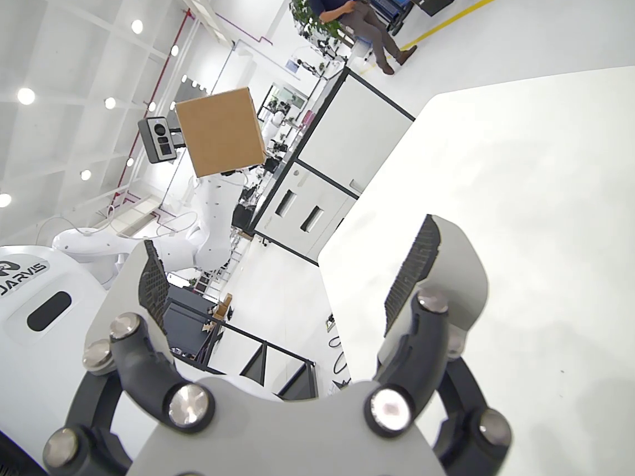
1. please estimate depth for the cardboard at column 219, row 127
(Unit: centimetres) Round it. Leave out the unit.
30
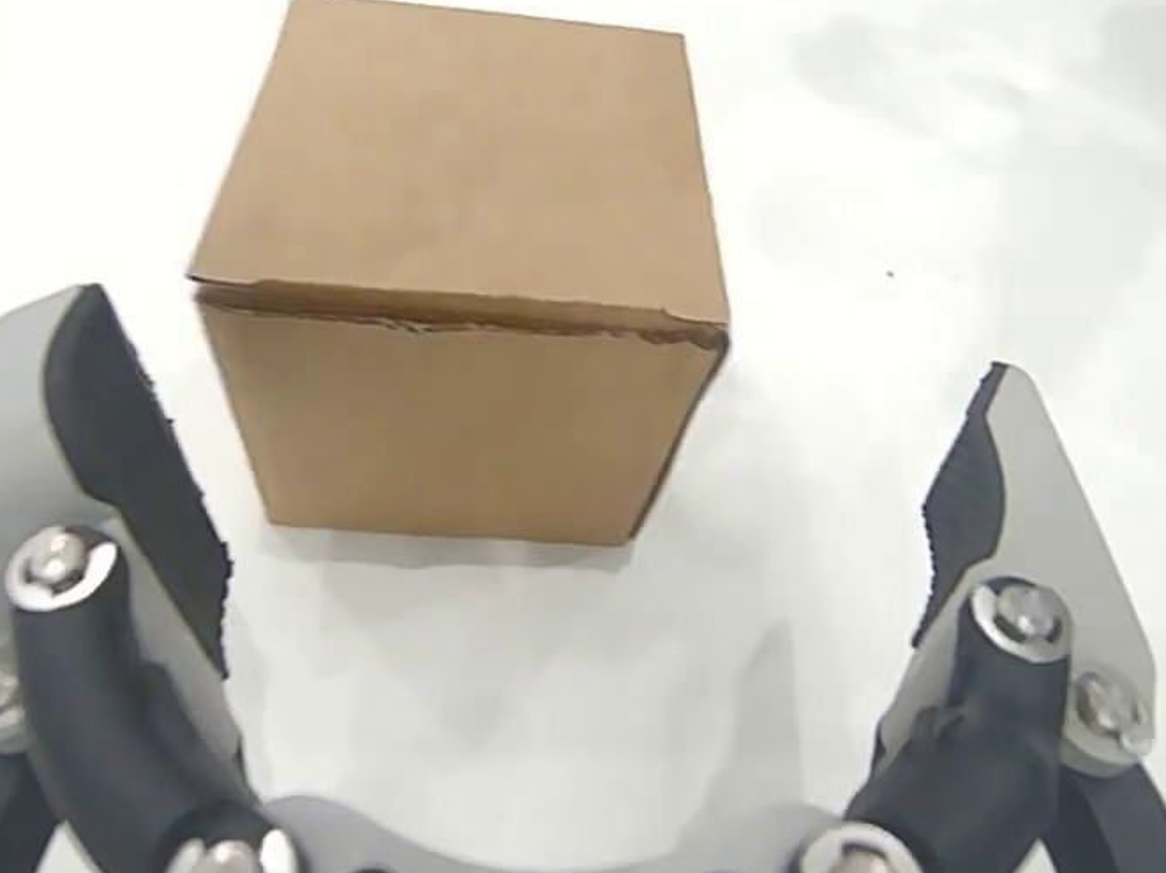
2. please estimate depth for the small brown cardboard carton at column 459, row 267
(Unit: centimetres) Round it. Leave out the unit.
13
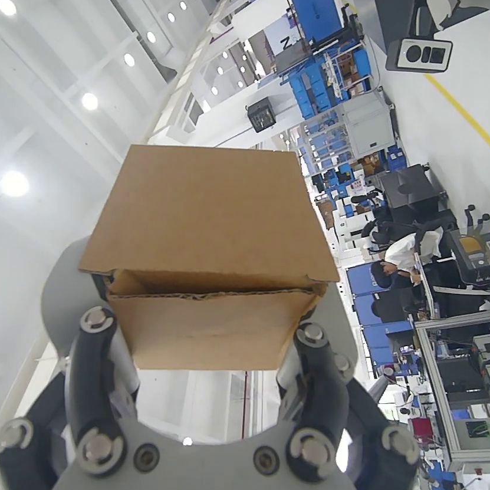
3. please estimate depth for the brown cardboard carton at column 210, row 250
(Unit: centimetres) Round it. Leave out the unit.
10
